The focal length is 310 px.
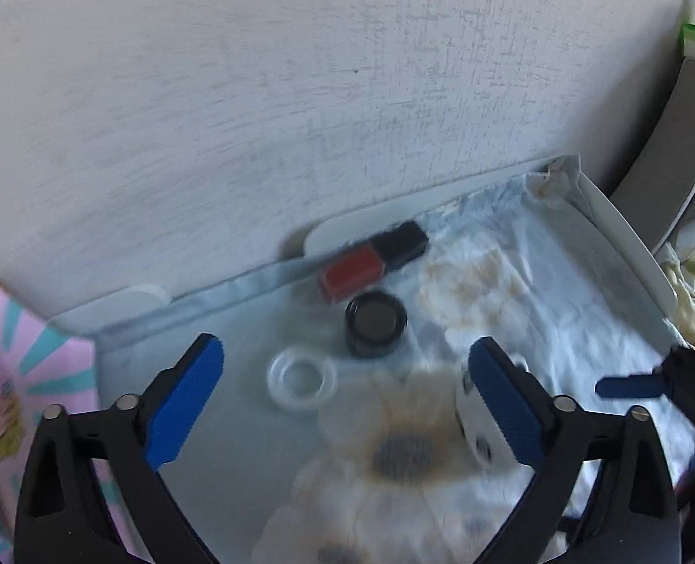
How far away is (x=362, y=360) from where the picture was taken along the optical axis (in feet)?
0.46

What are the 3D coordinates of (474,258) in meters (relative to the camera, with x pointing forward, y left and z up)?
(0.170, -0.074, 0.013)

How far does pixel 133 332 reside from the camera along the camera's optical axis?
13.9 centimetres

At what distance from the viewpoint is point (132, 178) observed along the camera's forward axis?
0.12 m

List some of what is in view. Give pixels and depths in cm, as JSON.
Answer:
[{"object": "pale wall", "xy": [247, 96], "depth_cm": 11.3}]

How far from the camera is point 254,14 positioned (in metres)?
0.08

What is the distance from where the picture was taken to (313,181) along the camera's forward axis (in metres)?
0.17

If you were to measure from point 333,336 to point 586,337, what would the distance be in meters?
0.15

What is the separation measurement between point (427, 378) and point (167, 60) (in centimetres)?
17.9

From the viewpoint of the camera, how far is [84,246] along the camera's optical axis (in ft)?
0.42

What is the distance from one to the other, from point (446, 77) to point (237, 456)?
0.22 meters

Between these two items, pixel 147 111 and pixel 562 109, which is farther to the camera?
pixel 562 109

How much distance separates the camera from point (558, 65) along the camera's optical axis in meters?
0.14

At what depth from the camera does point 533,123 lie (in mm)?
188

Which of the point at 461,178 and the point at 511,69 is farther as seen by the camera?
the point at 461,178

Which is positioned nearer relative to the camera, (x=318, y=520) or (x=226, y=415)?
(x=318, y=520)

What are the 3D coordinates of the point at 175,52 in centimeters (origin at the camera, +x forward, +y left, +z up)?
(8.2, 6.9, 9.0)

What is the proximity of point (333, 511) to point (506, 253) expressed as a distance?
16.9cm
